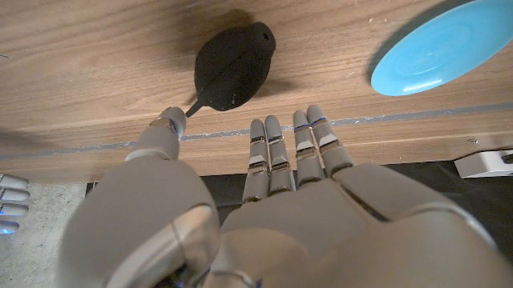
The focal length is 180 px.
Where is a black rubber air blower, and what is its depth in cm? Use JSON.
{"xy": [232, 63], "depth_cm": 12.1}
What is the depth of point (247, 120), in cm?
26.6
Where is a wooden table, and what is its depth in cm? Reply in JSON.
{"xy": [79, 48], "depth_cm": 15.3}
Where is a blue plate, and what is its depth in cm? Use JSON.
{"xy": [445, 48], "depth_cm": 15.8}
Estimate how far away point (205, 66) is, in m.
0.130
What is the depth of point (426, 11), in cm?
13.3
